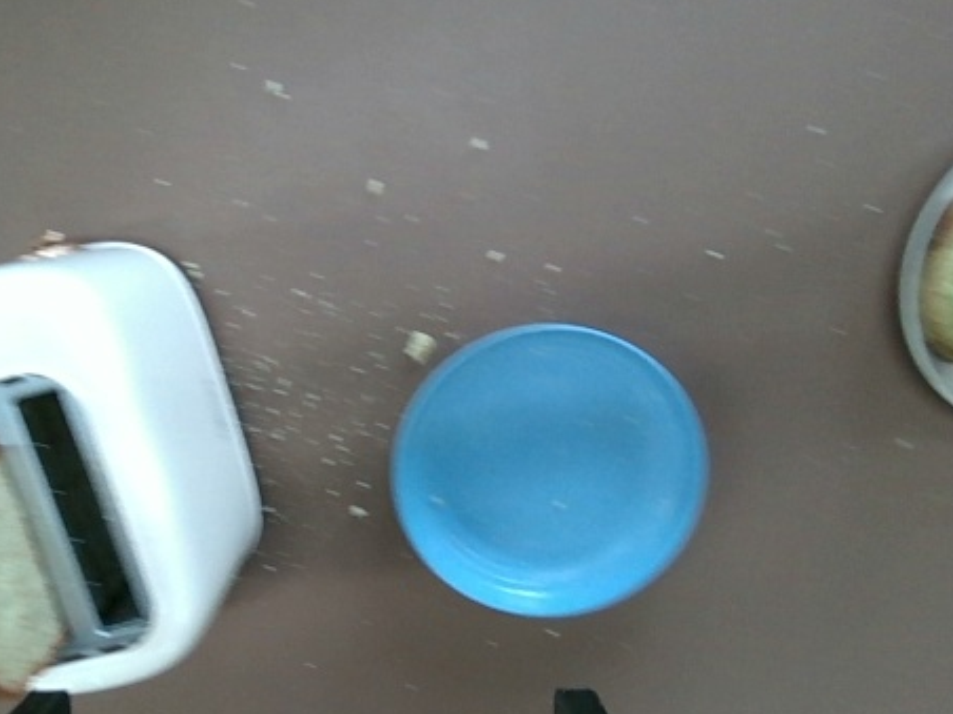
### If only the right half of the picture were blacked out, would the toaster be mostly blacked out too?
no

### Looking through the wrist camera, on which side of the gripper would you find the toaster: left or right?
left

